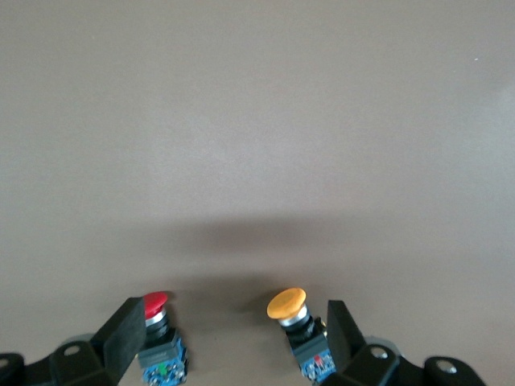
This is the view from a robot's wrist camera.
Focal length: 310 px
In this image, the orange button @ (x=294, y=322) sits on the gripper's right.
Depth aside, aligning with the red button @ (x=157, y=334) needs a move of 8 centimetres left and 7 centimetres down.
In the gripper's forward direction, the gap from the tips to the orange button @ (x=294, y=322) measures 10 centimetres.
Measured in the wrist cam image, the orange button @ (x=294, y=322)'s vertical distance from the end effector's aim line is 6 centimetres down.
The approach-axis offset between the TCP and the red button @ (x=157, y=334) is 10 centimetres.
